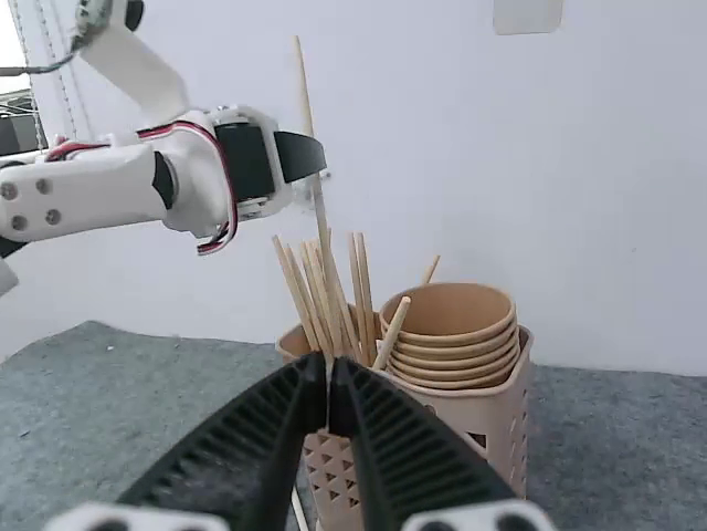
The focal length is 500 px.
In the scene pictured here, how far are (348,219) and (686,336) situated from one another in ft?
1.146

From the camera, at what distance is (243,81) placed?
0.558 metres

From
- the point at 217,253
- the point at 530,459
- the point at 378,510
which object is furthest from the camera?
the point at 217,253

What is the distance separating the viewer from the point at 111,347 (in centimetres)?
70.5

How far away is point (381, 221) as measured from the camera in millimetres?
559

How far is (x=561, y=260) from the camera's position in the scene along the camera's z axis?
495 mm

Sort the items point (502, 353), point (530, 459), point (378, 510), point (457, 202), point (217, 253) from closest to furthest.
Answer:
point (378, 510) < point (502, 353) < point (530, 459) < point (457, 202) < point (217, 253)

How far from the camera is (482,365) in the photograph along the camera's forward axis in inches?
9.86

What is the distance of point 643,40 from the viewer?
41.2 centimetres

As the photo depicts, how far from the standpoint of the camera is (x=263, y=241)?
2.053ft

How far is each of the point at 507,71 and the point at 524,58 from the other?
0.056ft

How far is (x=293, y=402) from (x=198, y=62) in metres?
0.549

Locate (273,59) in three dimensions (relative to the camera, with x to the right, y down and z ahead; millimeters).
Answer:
(-81, -215, 536)

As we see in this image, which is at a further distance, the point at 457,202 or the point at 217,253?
the point at 217,253

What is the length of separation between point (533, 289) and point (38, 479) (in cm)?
51.4

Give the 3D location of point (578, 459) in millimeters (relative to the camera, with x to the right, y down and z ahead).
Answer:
(171, 148, 377)

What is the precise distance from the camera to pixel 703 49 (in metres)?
0.398

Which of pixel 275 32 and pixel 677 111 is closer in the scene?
pixel 677 111

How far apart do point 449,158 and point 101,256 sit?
0.525 metres

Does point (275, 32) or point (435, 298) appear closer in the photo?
point (435, 298)

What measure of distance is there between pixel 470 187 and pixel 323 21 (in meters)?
0.221

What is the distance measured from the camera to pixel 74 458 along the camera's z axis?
0.489m

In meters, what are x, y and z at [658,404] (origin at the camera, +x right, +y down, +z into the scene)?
(0.259, 0.119, 0.422)
